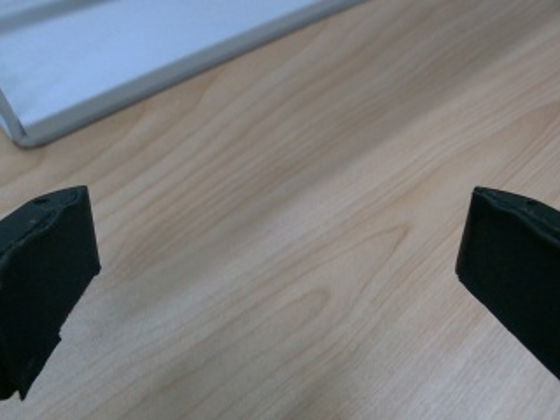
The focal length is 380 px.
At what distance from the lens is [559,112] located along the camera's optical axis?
0.757 feet

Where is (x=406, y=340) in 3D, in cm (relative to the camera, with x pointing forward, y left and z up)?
(14.3, -4.6, -4.8)

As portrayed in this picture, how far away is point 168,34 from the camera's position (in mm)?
214

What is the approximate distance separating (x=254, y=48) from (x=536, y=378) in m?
0.212

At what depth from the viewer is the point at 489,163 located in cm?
19.9

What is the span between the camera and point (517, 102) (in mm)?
232

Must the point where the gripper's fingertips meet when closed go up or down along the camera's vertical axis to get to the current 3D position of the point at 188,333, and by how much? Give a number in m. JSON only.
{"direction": "down", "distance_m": 0.042}

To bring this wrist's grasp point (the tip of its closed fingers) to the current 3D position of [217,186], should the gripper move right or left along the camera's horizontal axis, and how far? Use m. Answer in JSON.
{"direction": "left", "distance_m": 0.029}

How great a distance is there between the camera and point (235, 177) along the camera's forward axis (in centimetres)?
17.3

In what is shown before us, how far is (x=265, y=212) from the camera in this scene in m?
0.166

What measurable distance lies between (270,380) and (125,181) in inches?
4.04

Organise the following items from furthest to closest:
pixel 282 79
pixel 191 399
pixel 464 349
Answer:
pixel 282 79, pixel 464 349, pixel 191 399

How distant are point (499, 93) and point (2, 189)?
26.9 cm

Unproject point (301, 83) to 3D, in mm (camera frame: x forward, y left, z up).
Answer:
(219, -12, 73)

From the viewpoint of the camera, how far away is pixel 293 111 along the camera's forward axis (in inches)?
8.05

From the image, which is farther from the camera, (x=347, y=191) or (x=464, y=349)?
(x=347, y=191)

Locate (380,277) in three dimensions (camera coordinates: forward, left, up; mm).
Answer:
(154, -40, -27)

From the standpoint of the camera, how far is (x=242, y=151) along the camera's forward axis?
0.183m

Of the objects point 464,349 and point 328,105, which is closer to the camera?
point 464,349

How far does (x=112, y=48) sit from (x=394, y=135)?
0.160 m

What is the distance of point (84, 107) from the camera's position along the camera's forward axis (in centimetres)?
17.5

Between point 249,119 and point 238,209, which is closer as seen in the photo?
point 238,209

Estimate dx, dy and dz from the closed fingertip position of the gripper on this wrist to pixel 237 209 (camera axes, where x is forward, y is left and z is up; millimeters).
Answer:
(52, 20, 2)

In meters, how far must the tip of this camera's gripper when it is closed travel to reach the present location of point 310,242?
0.051

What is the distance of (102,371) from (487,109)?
233mm

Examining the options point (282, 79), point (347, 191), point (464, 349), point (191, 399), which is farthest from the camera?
point (282, 79)

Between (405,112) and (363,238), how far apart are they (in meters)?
0.090
